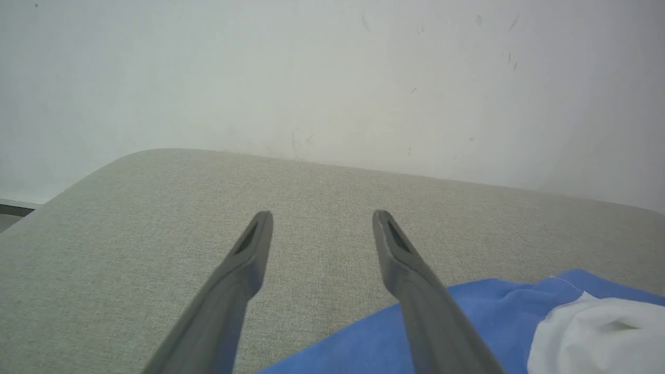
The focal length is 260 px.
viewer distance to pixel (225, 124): 60.2 centimeters
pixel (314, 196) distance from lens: 35.6 centimeters
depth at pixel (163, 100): 58.1 centimeters
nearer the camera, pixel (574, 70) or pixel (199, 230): pixel (199, 230)
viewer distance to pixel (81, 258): 23.0 centimeters
